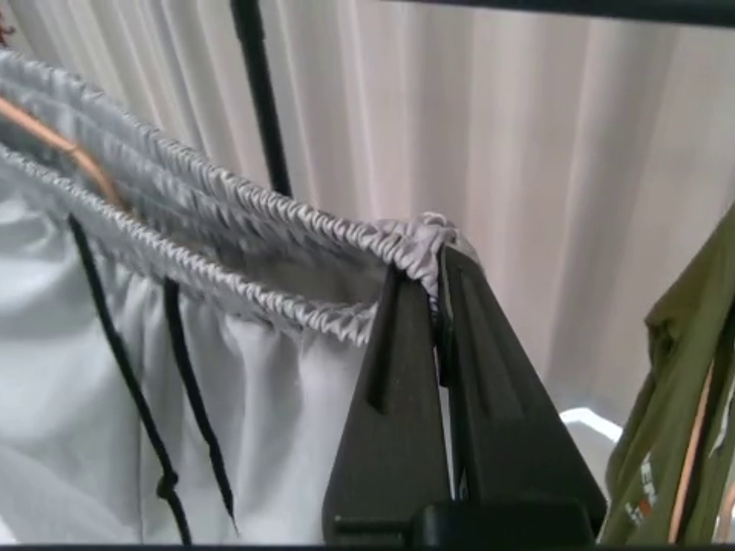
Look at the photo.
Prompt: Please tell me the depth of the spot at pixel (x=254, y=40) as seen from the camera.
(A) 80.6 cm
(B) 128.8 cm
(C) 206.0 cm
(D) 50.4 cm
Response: (D) 50.4 cm

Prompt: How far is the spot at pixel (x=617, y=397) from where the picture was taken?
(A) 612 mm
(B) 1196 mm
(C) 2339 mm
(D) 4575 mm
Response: (B) 1196 mm

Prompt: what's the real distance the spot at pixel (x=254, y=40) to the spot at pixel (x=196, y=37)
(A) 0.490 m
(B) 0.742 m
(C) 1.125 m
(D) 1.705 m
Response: (C) 1.125 m

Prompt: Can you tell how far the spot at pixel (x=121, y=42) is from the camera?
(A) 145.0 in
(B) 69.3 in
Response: (B) 69.3 in

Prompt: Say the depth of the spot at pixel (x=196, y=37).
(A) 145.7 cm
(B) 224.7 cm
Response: (A) 145.7 cm

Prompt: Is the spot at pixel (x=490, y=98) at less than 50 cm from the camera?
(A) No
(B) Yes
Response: (A) No

